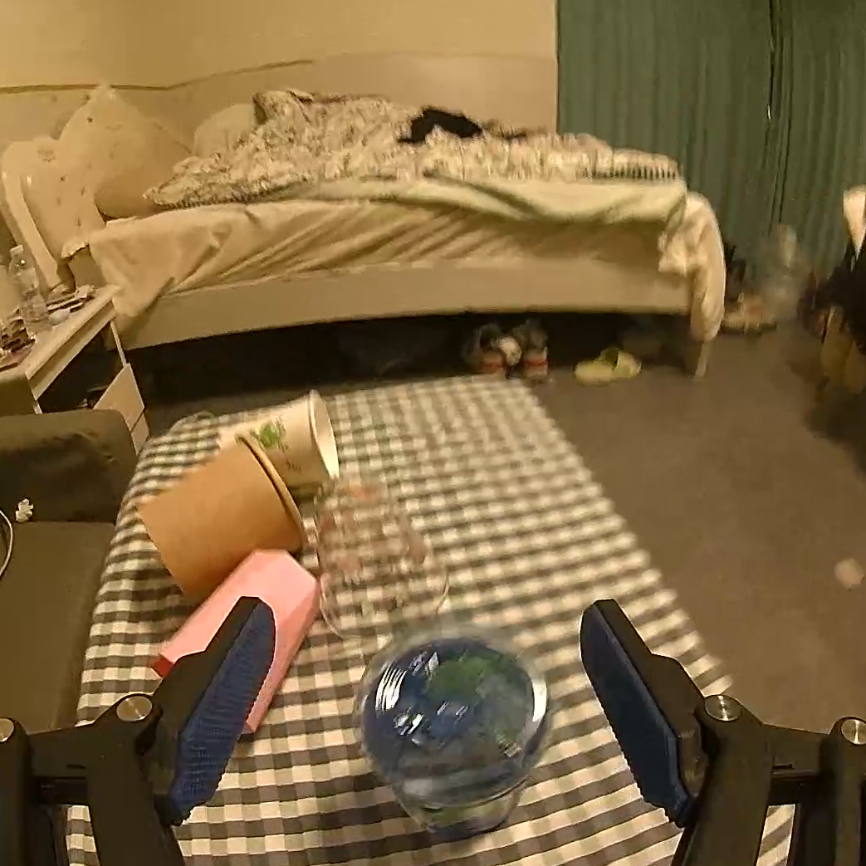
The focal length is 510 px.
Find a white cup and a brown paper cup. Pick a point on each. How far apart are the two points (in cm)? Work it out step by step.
White cup: at (295, 434), depth ≈ 36.4 cm
Brown paper cup: at (235, 506), depth ≈ 29.2 cm
Offset across the image ≈ 5.1 cm
Depth offset = 36.4 - 29.2 = 7.2 cm
Straight-line distance = √(offset across the image² + depth offset²) = √(5.1² + 7.2²) = 8.8 cm
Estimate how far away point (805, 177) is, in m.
2.151
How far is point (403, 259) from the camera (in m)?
1.268
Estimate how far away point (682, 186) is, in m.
1.188
